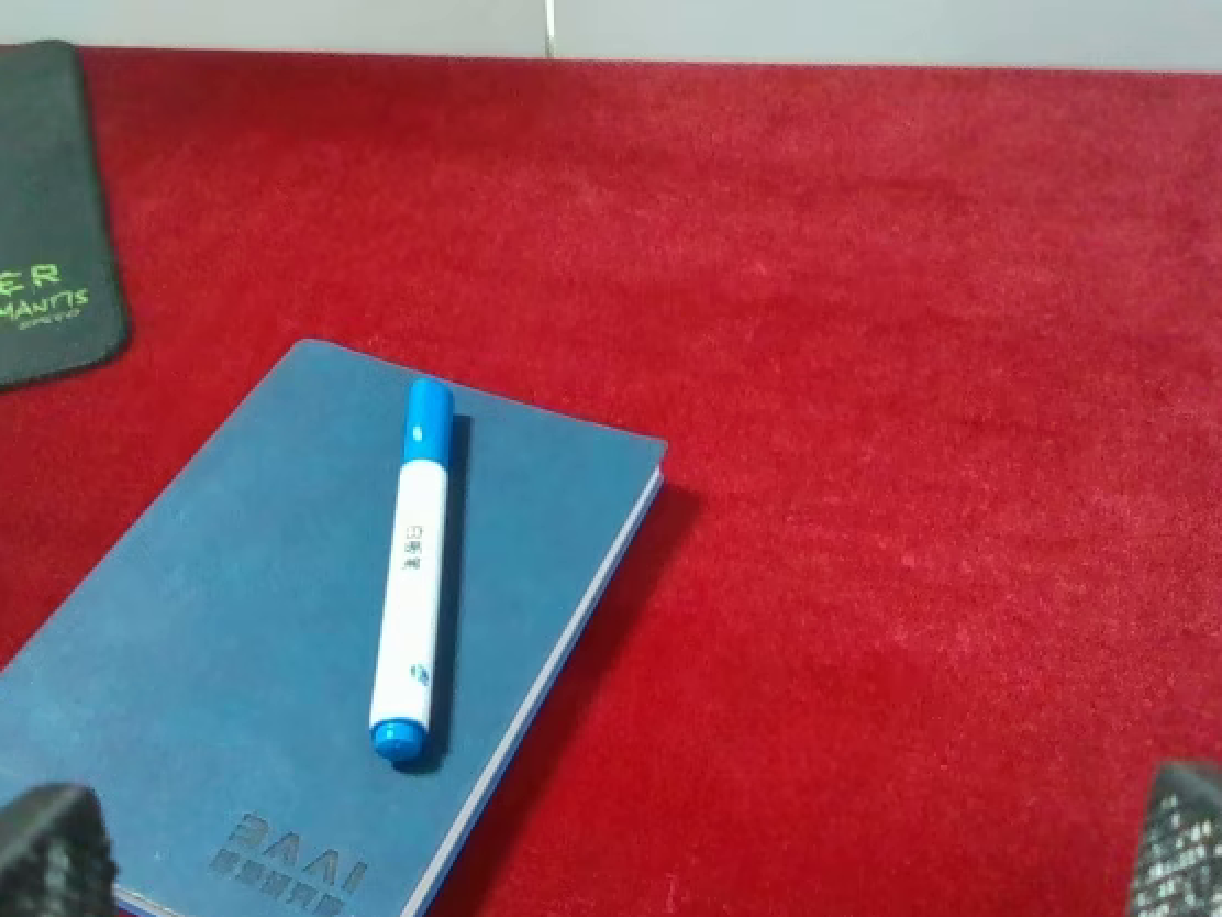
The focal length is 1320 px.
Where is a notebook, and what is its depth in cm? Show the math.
Position in the image: (227, 663)
Opposite edges: (132, 910), (427, 377)
Span in pixels = sqrt((427 - 132)^2 + (910 - 377)^2) = 609 px
True span ≈ 19.9 cm
Depth = focal length * true span / span in pixels = 1320 * 19.9 / 609 = 43.1 cm
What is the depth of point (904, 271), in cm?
54.5
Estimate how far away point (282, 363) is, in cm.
49.7
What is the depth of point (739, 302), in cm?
53.6
